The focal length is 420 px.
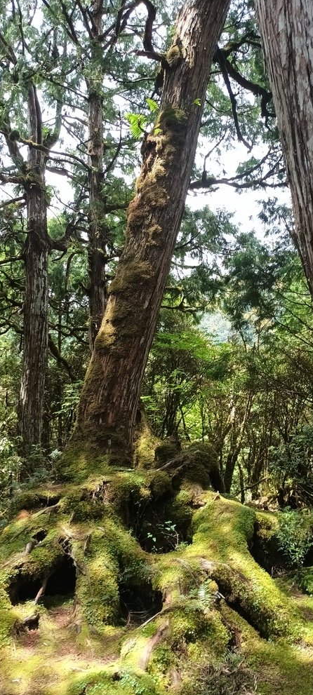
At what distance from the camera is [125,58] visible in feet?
20.8

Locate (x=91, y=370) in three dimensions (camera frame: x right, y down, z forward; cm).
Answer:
(-59, 21, 383)

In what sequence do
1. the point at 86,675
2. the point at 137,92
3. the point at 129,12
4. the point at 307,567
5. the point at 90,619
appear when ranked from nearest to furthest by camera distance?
1. the point at 86,675
2. the point at 90,619
3. the point at 307,567
4. the point at 129,12
5. the point at 137,92

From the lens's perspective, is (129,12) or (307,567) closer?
(307,567)

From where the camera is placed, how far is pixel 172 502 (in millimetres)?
3528

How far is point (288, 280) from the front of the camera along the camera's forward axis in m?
6.81

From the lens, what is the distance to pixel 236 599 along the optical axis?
8.31 feet

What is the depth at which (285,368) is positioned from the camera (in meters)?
6.79

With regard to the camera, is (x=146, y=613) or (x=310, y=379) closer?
(x=146, y=613)

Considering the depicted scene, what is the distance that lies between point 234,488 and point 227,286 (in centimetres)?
379

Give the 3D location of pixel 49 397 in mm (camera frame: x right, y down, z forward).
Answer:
(-2407, 1134, 9460)

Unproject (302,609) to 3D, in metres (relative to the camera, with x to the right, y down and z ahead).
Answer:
(0.96, 1.72, 2.77)

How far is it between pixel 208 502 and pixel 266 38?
3.03 m

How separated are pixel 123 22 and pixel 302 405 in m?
6.60

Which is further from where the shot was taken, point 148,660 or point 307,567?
point 307,567

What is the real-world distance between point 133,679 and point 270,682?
0.70 meters

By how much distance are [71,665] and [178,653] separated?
537mm

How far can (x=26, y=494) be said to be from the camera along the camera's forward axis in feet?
10.5

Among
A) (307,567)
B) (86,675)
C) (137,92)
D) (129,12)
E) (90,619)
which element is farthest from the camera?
(137,92)

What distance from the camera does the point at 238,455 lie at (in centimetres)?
761

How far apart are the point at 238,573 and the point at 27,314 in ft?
18.6

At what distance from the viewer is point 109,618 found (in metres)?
2.47

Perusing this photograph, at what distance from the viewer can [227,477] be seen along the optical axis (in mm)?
7343
